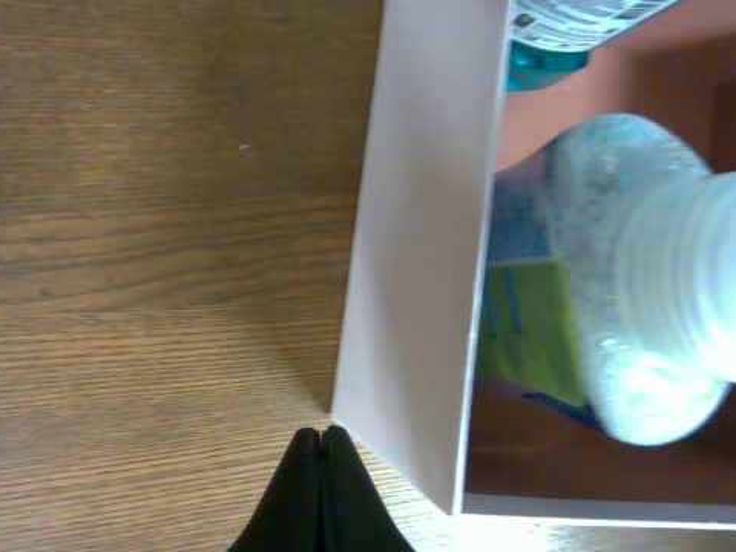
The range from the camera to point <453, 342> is 124 mm.
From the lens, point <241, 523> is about 185 mm away.
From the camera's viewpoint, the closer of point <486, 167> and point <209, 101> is point <486, 167>.
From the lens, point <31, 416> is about 161 mm away.
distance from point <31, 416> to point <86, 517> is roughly 41 mm
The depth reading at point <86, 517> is 166 mm.
